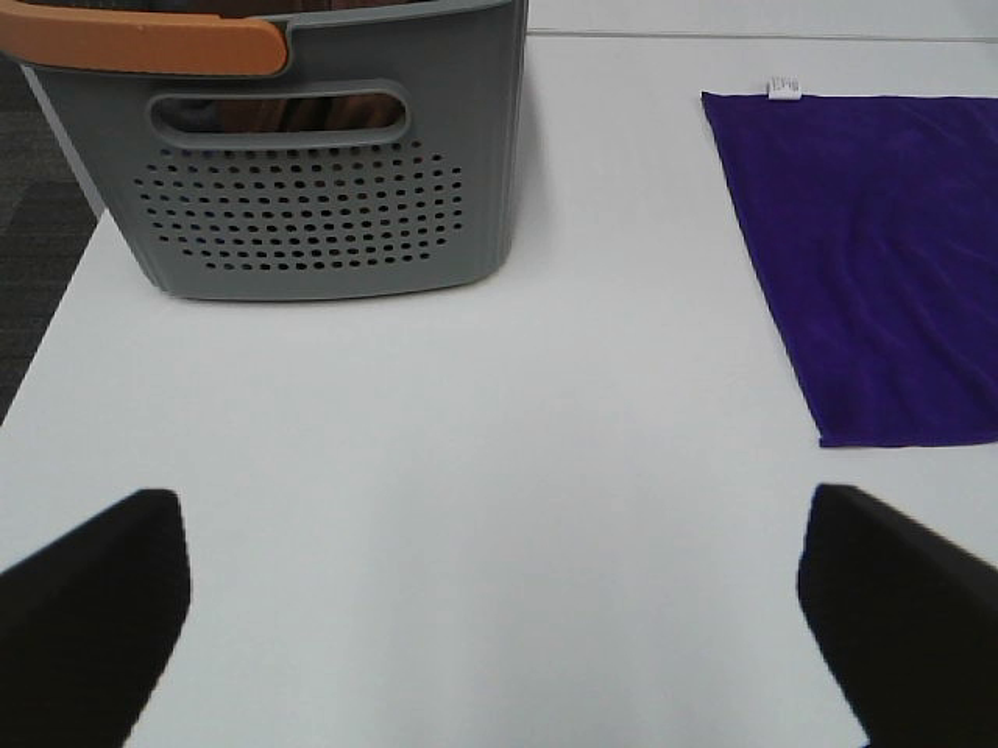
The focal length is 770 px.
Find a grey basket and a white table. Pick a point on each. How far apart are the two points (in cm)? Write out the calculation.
Grey basket: pixel (329, 204), depth ≈ 41.1 cm
White table: pixel (470, 438), depth ≈ 41.9 cm
Gap across the image ≈ 14.6 cm
Depth gap = 41.9 - 41.1 = 0.8 cm
Total distance = sqrt(gap across the image^2 + depth gap^2) = sqrt(14.6^2 + 0.8^2) = 14.6 cm
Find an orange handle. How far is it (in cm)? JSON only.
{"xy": [142, 38], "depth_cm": 32.4}
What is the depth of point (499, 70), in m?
0.371
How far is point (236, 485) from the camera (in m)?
0.398
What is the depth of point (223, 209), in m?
0.410
